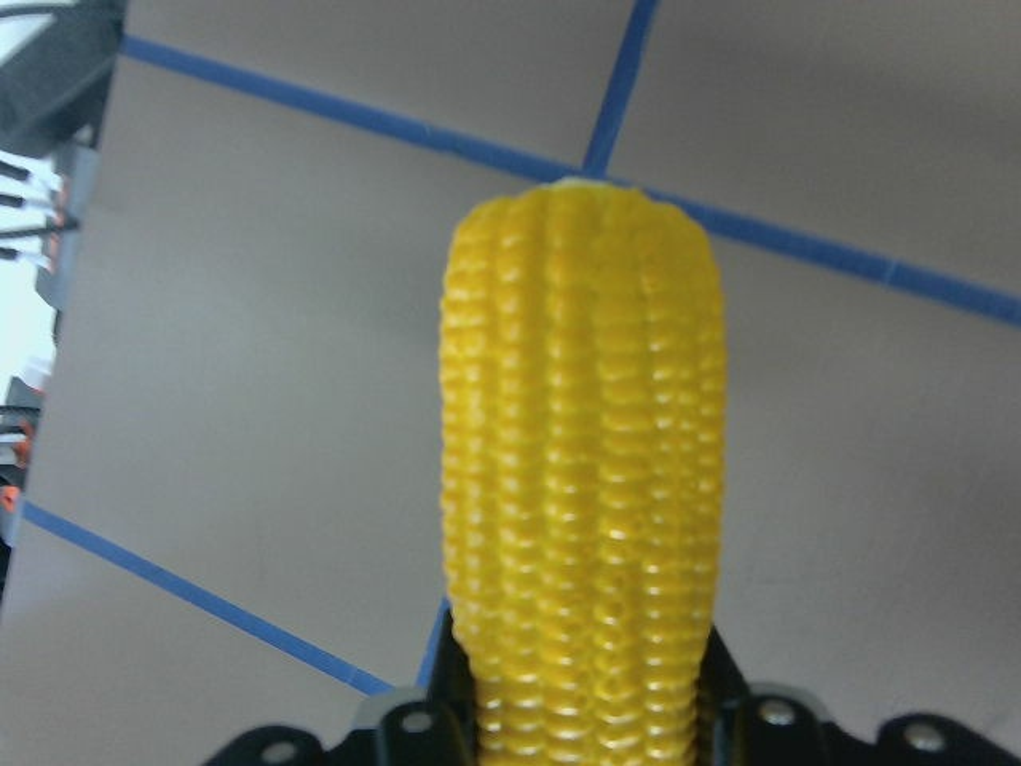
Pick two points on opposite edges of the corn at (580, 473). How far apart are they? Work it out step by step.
Real size ≈ 5.1 cm
Opposite edges: (442, 473), (721, 473)
Size in the image = 721 − 442 = 279 px
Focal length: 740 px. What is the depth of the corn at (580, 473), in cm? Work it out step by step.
Distance from the camera = focal length × real size ÷ size in the image = 740 × 5.1 ÷ 279 = 13.5 cm
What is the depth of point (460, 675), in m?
0.129
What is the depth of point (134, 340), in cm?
36.0
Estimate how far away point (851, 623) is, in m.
0.279
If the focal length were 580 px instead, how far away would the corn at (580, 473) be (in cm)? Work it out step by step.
Distance from the camera = focal length × real size ÷ size in the image = 580 × 5.1 ÷ 279 = 10.6 cm
